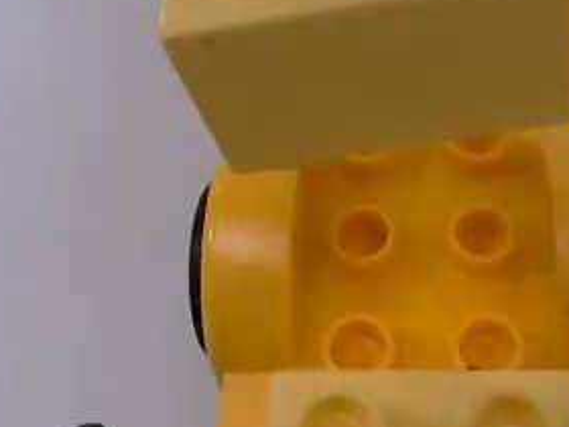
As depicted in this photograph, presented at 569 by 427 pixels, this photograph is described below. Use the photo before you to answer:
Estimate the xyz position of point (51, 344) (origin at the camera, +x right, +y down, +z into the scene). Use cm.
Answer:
(-3.6, 2.0, 13.3)

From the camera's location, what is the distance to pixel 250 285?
0.096m

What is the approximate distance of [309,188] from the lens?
105 mm

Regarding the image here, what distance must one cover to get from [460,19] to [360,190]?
4.8cm

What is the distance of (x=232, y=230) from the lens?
9.8cm

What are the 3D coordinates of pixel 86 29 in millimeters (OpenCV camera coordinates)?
(-40, -38, 169)

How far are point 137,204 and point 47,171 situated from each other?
0.019 metres

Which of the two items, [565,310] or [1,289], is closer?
[565,310]

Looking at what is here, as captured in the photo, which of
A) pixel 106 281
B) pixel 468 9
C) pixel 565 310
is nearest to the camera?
pixel 468 9

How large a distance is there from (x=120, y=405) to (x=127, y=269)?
0.076ft

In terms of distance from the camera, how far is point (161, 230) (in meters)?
0.141

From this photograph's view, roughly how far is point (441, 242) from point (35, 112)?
9.2 cm

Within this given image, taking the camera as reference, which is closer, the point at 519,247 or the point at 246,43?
the point at 246,43

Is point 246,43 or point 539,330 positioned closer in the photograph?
point 246,43

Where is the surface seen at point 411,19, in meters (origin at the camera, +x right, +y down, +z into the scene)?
(0.010, -0.015, 0.060)

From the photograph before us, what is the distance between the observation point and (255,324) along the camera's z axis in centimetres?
9.6

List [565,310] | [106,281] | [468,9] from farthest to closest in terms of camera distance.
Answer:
[106,281], [565,310], [468,9]

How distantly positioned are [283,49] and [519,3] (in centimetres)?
1.9

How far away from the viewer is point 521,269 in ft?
0.327

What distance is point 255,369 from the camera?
9.7 cm

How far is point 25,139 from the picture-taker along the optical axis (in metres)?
0.156

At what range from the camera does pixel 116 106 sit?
0.157m
